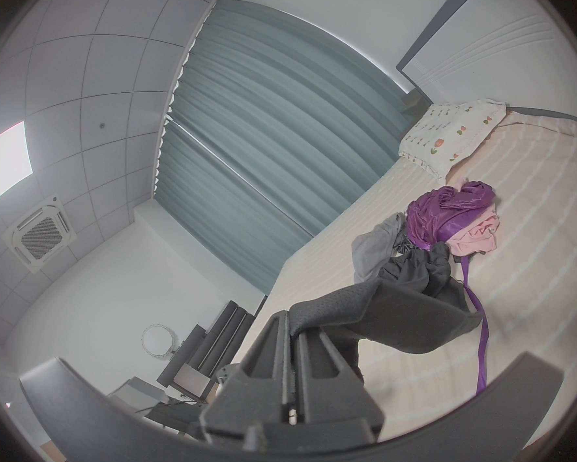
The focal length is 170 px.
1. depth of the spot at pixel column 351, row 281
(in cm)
Approx. 67.2 cm.
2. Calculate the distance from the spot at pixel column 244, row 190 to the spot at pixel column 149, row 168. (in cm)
Approx. 181.2 cm.
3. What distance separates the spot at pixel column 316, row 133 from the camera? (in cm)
Approx. 141.5 cm.
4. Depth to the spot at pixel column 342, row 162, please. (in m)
Approx. 1.486 m.
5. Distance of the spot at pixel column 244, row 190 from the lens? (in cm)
Approx. 197.9 cm.
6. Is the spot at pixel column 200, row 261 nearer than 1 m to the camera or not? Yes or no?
No.
